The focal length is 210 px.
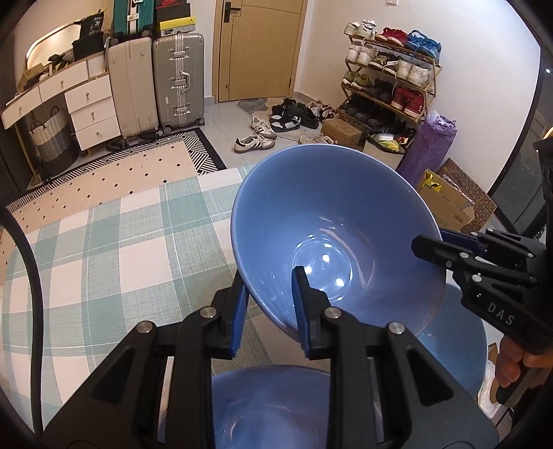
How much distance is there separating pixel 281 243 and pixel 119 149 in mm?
2052

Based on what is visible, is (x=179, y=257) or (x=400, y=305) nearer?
(x=400, y=305)

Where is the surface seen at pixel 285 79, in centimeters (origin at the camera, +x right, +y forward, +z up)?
(18.7, 250.4, 194.6)

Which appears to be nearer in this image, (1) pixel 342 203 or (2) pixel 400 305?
(2) pixel 400 305

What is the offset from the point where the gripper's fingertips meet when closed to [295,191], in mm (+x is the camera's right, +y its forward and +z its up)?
(23, 74, 61)

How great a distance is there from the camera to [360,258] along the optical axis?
0.711ft

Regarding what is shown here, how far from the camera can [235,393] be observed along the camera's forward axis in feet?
0.406

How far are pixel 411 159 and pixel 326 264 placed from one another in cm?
169.0

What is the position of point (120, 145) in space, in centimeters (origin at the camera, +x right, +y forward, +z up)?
(-140.2, 149.3, 66.9)

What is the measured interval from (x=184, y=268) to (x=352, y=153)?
0.915 feet

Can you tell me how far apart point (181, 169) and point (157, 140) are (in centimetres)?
62.1

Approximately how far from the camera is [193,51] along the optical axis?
48.31 inches

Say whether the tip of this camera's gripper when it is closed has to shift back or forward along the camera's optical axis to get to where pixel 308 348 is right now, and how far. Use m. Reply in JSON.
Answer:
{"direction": "back", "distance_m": 0.064}

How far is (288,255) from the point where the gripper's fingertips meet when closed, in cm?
6.6

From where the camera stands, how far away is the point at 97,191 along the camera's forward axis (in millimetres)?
1163

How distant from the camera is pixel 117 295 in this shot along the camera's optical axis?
0.792 feet

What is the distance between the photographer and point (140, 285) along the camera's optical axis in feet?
0.862

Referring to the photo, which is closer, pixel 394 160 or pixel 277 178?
pixel 277 178

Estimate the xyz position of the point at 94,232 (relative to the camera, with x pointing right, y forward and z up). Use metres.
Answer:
(-0.346, 0.304, -0.028)

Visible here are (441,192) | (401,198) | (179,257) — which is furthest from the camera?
(441,192)

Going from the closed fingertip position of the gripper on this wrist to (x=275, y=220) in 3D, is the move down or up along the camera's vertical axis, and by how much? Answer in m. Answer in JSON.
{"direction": "up", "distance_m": 0.033}

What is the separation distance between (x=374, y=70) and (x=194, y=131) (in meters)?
1.741

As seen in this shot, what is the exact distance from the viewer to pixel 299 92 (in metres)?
2.725

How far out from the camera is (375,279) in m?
0.200

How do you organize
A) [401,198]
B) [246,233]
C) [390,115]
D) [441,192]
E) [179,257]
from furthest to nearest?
1. [390,115]
2. [441,192]
3. [179,257]
4. [401,198]
5. [246,233]

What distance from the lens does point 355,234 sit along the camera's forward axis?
0.737 ft

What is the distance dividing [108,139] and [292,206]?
2.009m
